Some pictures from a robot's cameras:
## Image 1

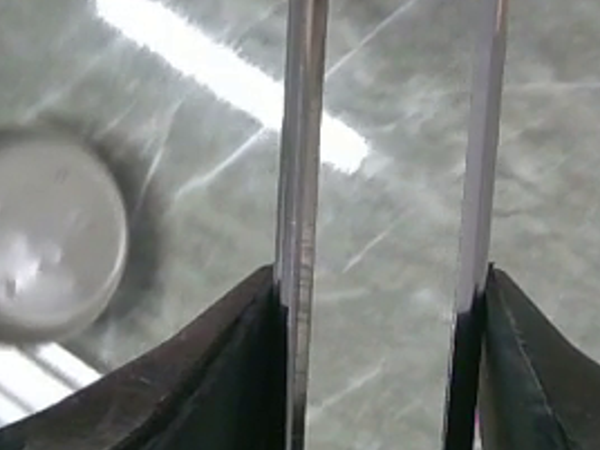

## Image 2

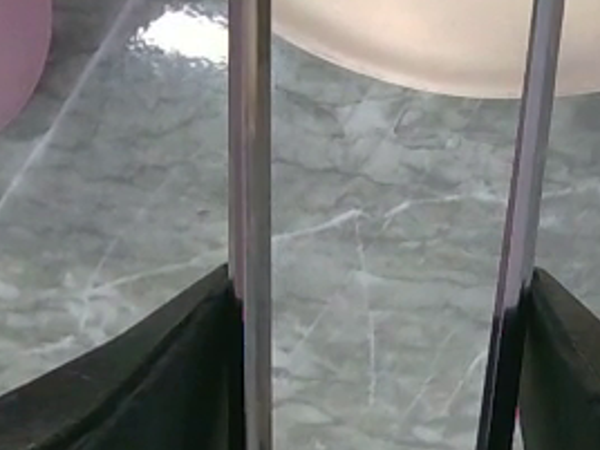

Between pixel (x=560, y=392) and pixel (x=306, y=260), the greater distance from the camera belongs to pixel (x=306, y=260).
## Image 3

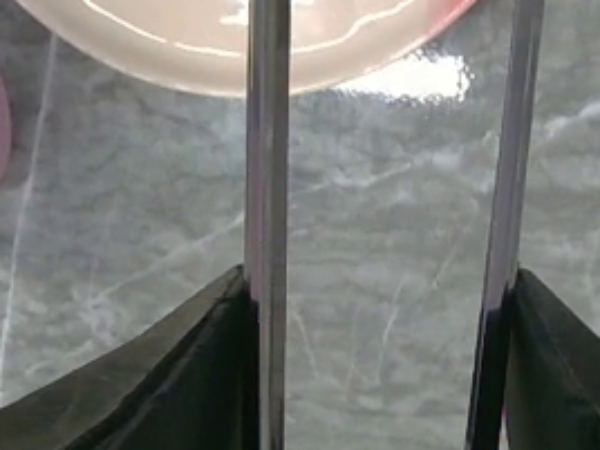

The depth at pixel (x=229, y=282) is 14 centimetres.
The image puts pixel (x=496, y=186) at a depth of 26 centimetres.
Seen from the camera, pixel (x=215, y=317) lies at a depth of 12 centimetres.
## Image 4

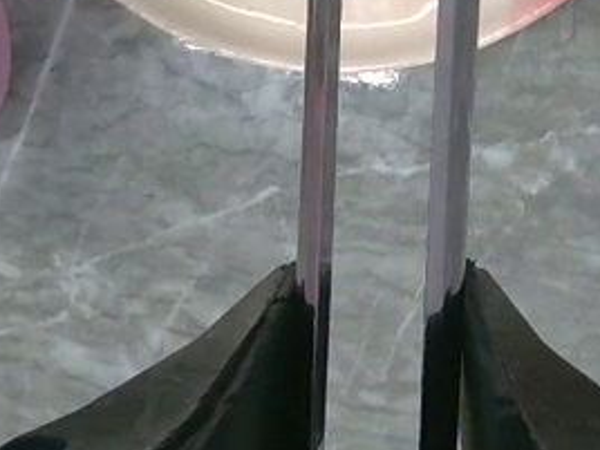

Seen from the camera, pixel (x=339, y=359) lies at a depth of 30 centimetres.
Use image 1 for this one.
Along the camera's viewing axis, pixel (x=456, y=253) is 41 centimetres out.
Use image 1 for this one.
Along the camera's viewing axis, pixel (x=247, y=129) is 43 centimetres out.
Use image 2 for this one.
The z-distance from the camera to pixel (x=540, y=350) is 11 centimetres.
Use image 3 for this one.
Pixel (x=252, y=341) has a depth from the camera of 14 centimetres.
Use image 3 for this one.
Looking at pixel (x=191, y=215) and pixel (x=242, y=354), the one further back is pixel (x=191, y=215).
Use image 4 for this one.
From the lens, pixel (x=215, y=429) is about 9 centimetres away.
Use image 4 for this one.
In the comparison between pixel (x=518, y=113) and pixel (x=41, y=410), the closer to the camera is pixel (x=518, y=113).
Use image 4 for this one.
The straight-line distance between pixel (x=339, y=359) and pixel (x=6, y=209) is 13 centimetres.
